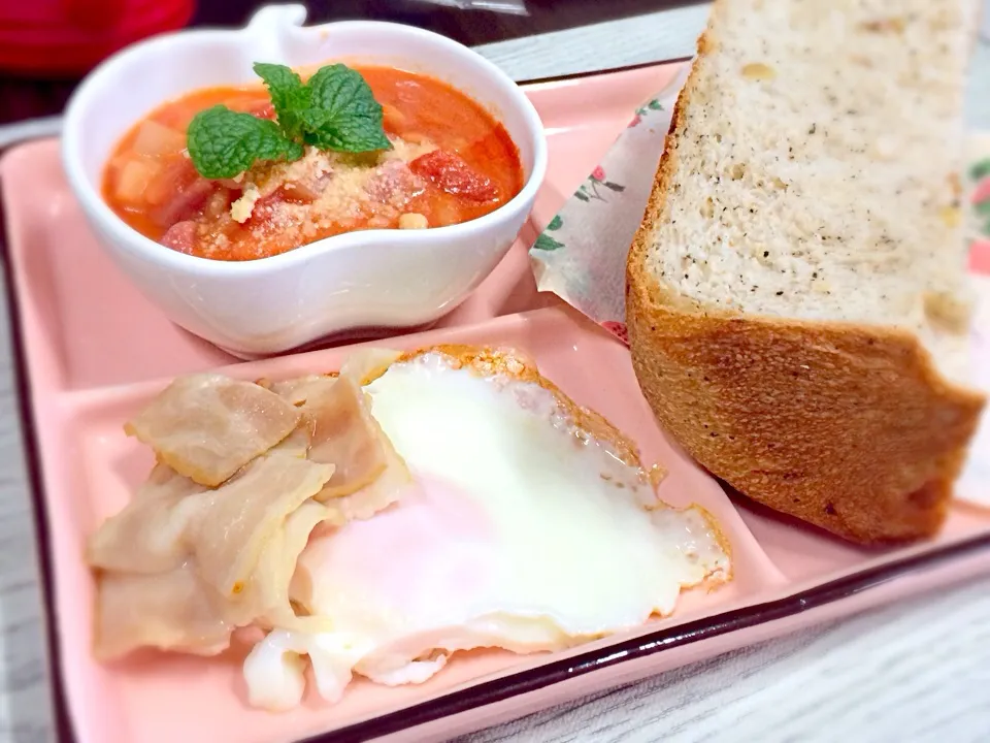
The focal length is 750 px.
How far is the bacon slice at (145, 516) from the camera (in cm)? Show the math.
Edges: (187, 477), (102, 569)
True size: about 2.5 cm
Apparent size = sqrt((187 - 102)^2 + (569 - 477)^2) = 125 px
Depth = focal length * true size / apparent size = 750 * 2.5 / 125 = 15.0 cm
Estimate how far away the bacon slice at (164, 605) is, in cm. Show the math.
Edges: (94, 632), (233, 625)
True size: about 2.6 cm
Apparent size = sqrt((233 - 94)^2 + (632 - 625)^2) = 139 px
Depth = focal length * true size / apparent size = 750 * 2.6 / 139 = 14.0 cm
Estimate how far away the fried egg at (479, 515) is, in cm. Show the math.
Edges: (243, 668), (729, 548)
True size: about 10.8 cm
Apparent size = sqrt((729 - 243)^2 + (668 - 548)^2) = 501 px
Depth = focal length * true size / apparent size = 750 * 10.8 / 501 = 16.2 cm
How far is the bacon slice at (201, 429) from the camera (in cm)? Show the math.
Edges: (167, 466), (257, 384)
True size: about 2.6 cm
Apparent size = sqrt((257 - 167)^2 + (466 - 384)^2) = 122 px
Depth = focal length * true size / apparent size = 750 * 2.6 / 122 = 16.0 cm
